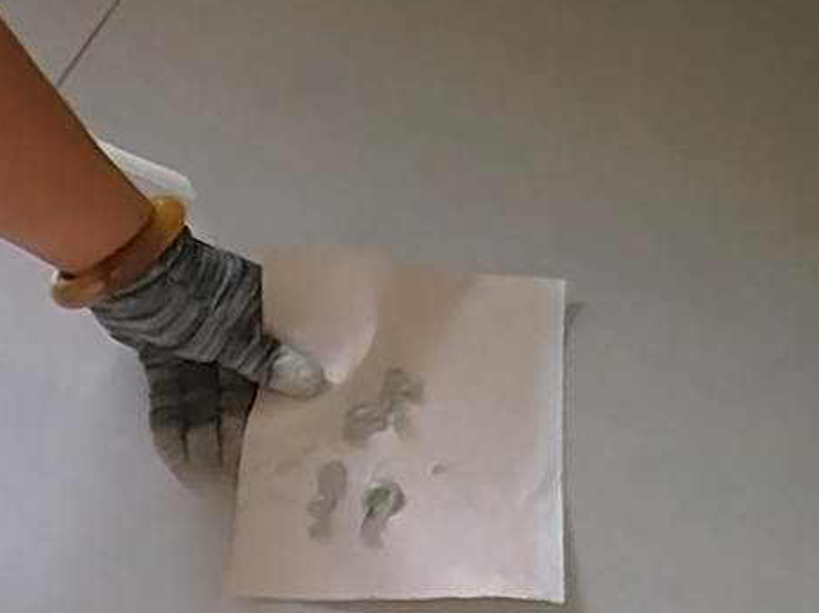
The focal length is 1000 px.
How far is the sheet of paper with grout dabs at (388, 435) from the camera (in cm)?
50.2
